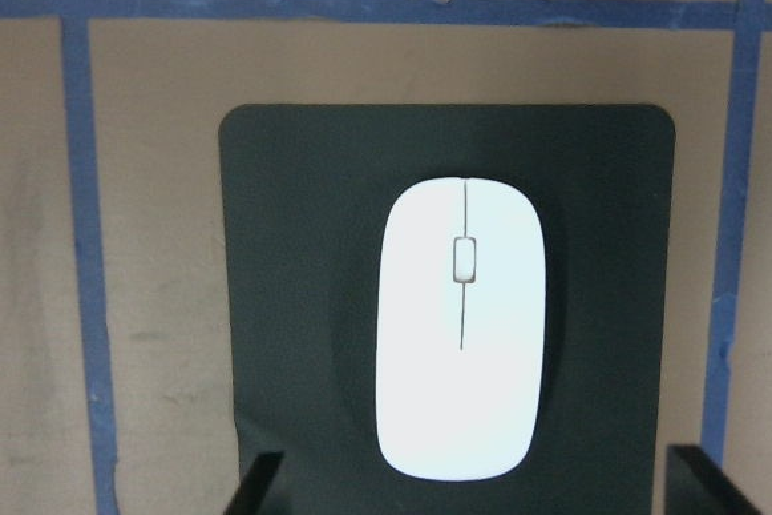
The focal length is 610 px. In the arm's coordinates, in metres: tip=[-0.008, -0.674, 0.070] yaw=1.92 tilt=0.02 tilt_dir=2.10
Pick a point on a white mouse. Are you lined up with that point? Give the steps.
White mouse: pixel (461, 325)
Spot straight below the gripper: (459, 388)
Gap right in the image: about 0.000 m
Gap up in the image: about 0.024 m
Image right, in the arm's axes = (cos(yaw), sin(yaw)) = (cos(1.92), sin(1.92)) = (-0.342, 0.940)
Image up, in the arm's axes = (-sin(yaw), cos(yaw)) = (-0.940, -0.342)
Move = gap right * image right + gap up * image up = 0.000 * (-0.342, 0.940) + 0.024 * (-0.940, -0.342) = (-0.023, -0.008) m
Goal = tip + move = (-0.008, -0.674) + (-0.023, -0.008) = (-0.031, -0.682) m
Length of the move = sqrt((-0.023)^2 + (-0.008)^2) = 0.024 m
Lined up (within 0.02 m)? 0.024 >= 0.02, so no
